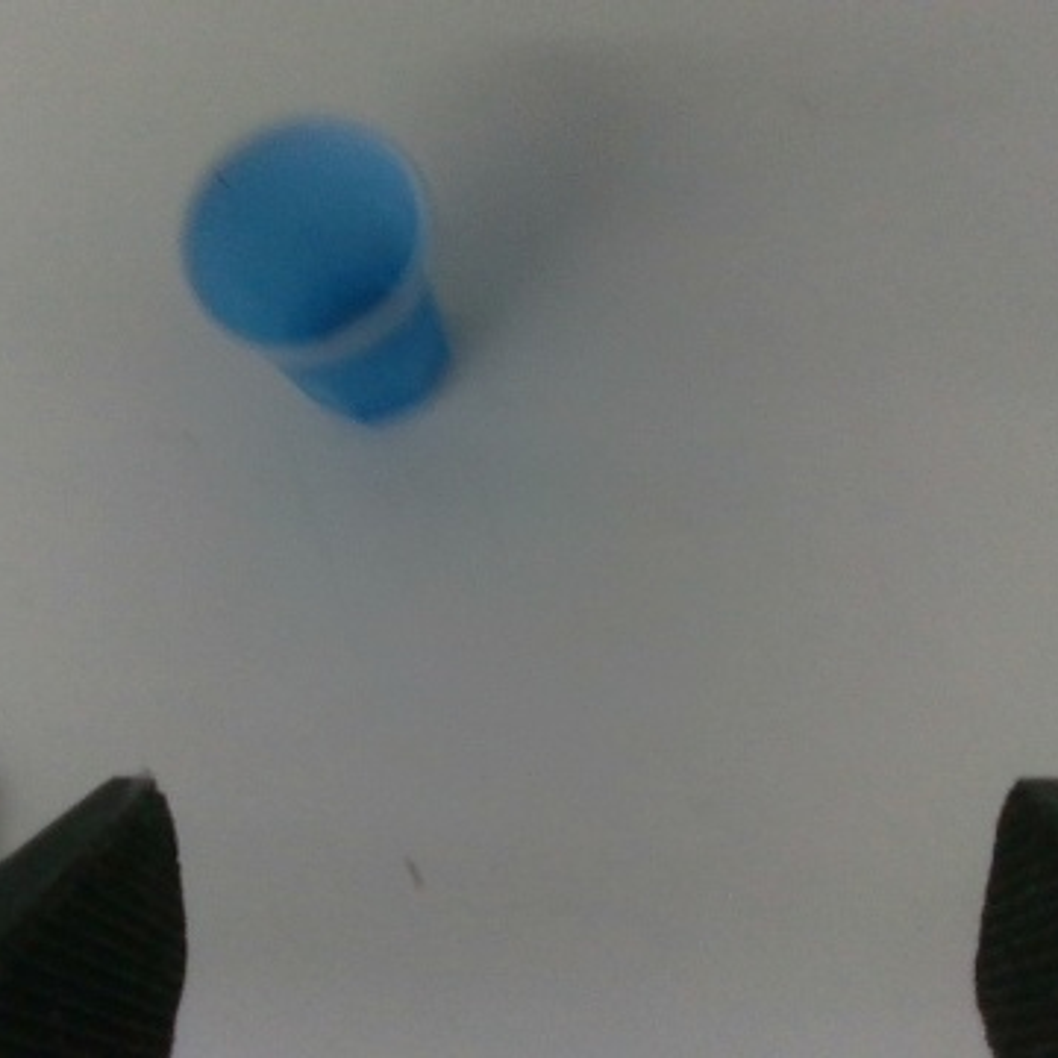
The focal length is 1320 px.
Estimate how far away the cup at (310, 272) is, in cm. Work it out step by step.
True span ≈ 8.2 cm
Endpoints: (287, 125), (332, 409)
Apparent span = √((332 - 287)² + (409 - 125)²) = 288 px
Depth = focal length × true span / apparent span = 1320 × 8.2 / 288 = 37.6 cm
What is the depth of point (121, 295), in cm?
45.0
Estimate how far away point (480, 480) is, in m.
0.410
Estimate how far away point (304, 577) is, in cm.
40.9
